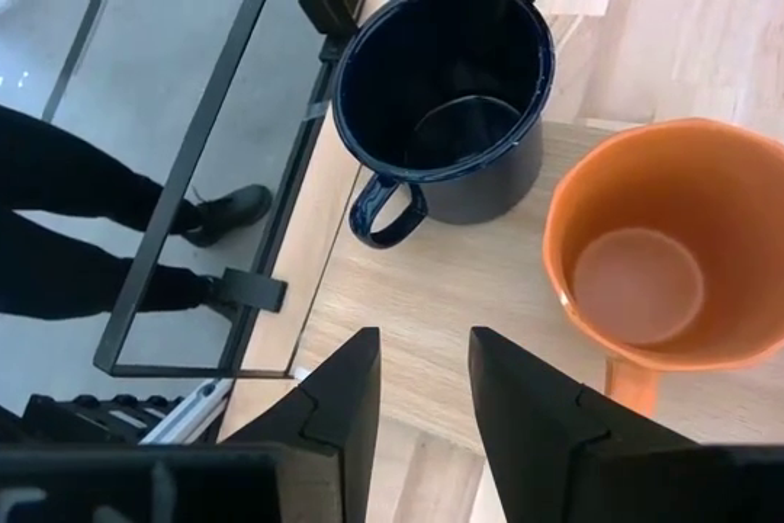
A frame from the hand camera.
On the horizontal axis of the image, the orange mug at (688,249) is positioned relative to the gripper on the right.
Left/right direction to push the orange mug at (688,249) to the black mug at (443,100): left.
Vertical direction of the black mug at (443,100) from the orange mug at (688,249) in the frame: up
